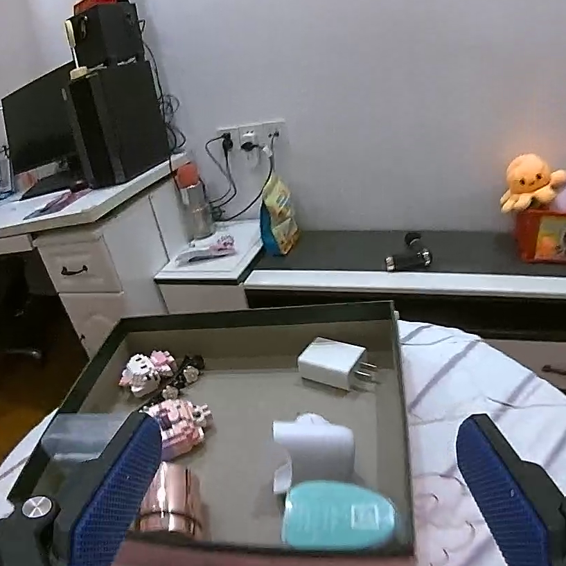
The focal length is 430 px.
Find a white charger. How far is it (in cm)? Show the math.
Pixel: (334, 363)
Endpoints: (300, 355), (374, 373)
Apparent size = √((374 − 300)² + (373 − 355)²) = 76 px
Real size ≈ 6.9 cm
Depth = focal length × real size ÷ apparent size = 430 × 6.9 ÷ 76 = 39.0 cm
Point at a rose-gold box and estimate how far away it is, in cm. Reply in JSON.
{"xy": [170, 500], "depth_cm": 24.3}
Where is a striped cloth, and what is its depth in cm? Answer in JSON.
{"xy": [458, 562], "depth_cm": 21.9}
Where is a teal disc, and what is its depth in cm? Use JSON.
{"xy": [339, 513], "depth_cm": 22.9}
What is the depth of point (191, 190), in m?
1.357
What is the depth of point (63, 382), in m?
1.560
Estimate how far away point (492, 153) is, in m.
1.151
